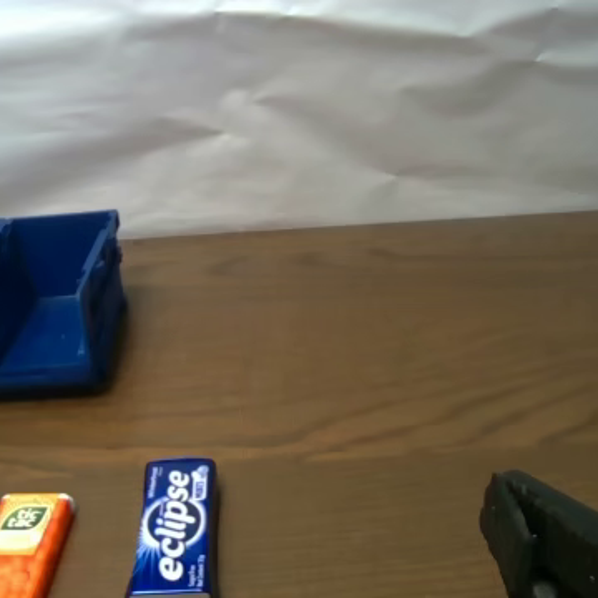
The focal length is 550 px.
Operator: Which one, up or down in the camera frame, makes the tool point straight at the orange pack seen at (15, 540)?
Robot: down
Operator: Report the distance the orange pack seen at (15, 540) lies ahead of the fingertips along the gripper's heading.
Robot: 0.102 meters
